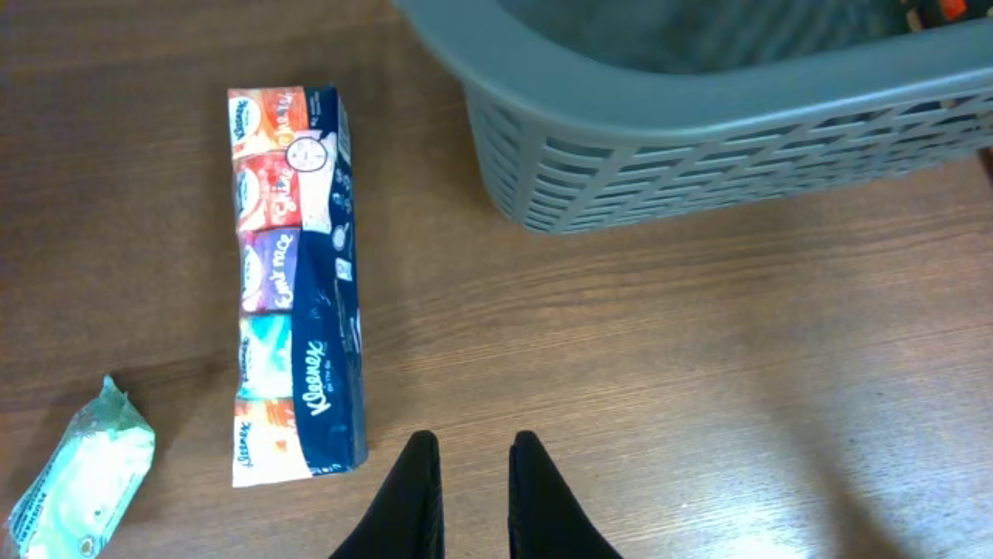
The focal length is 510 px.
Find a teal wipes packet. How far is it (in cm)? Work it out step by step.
Location: (70, 510)
Opposite edges: (48, 461), (123, 510)
Apparent size = sqrt((123 - 48)**2 + (510 - 461)**2) = 90 px
Actual size ~ 5.5 cm
Depth = focal length * actual size / apparent size = 510 * 5.5 / 90 = 31.2 cm
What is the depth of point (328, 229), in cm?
34.2
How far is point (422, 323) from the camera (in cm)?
38.2
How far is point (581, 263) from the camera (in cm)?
39.7
